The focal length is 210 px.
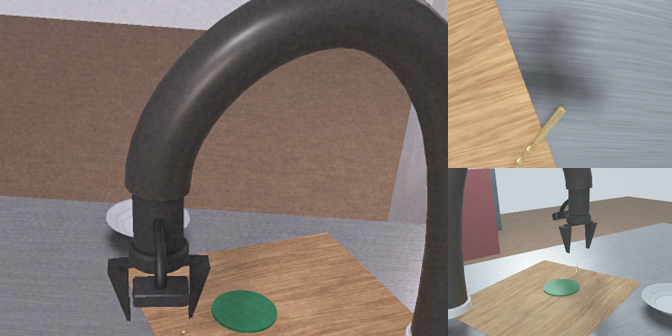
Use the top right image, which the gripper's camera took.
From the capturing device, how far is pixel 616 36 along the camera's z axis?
0.454 feet

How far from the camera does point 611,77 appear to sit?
146 millimetres

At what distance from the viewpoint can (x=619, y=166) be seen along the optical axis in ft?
0.544

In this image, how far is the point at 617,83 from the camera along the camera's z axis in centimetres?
14.7

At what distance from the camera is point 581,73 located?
145 mm

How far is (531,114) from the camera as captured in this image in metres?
0.150

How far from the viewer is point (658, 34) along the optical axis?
0.138m

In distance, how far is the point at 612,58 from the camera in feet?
0.467
